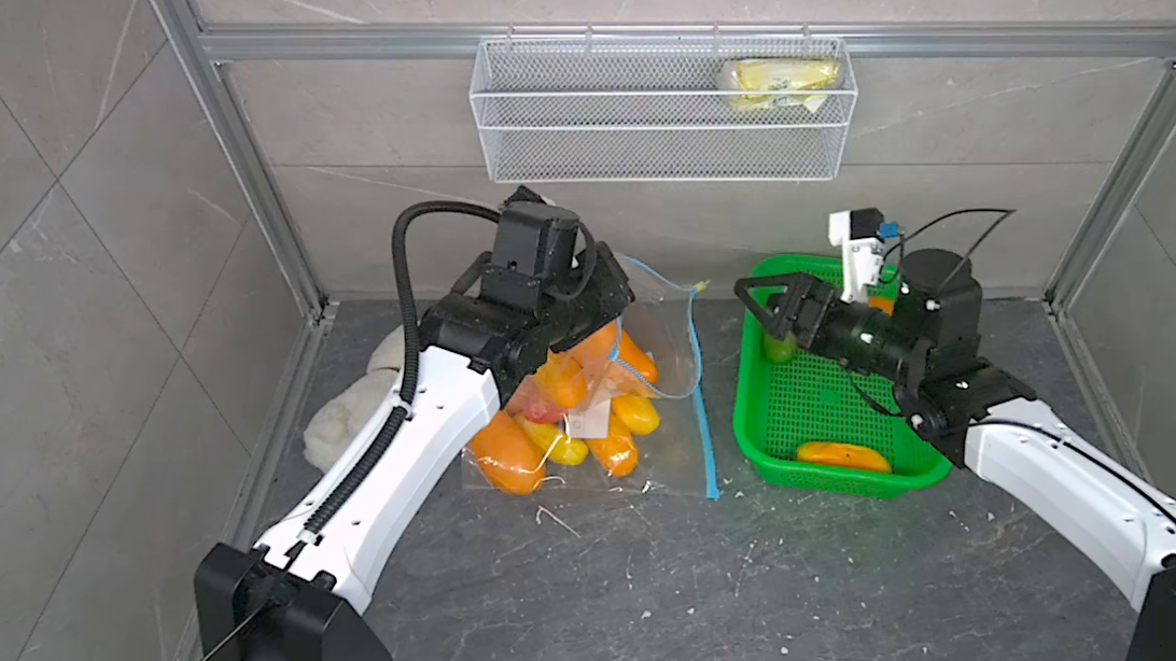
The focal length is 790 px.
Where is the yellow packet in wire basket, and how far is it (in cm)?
(746, 73), 87.1 cm
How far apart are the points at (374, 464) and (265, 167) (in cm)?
76.1
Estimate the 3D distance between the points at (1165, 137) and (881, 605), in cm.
71.3
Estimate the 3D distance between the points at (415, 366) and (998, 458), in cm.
43.7
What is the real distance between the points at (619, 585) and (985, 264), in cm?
76.9
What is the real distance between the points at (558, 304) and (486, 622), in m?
0.443
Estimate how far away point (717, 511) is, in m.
0.995
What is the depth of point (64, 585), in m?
0.754
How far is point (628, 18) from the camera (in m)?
0.925
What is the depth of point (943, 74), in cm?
98.5
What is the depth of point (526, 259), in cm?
59.8
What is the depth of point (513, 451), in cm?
98.1
